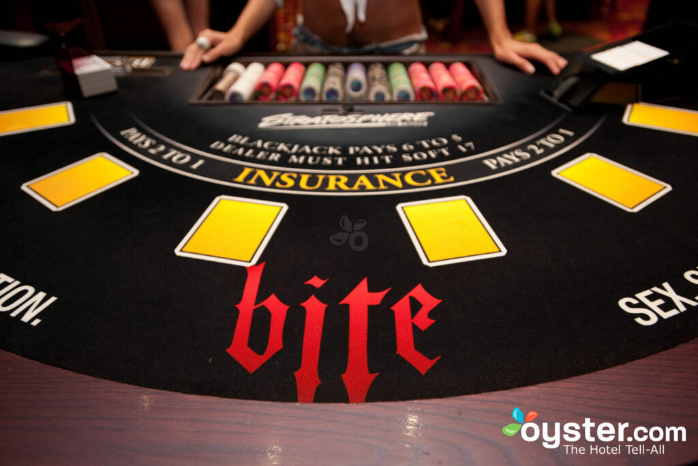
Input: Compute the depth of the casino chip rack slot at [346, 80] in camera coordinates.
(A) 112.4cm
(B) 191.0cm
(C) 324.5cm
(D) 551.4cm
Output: A
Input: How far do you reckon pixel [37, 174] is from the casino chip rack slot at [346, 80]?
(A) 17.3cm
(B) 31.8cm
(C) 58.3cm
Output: C
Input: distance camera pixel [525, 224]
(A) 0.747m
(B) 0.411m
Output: A
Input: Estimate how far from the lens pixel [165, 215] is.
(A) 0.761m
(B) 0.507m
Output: A
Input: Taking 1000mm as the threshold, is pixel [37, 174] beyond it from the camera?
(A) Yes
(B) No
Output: B
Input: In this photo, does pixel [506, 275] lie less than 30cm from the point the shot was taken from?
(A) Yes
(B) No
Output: B
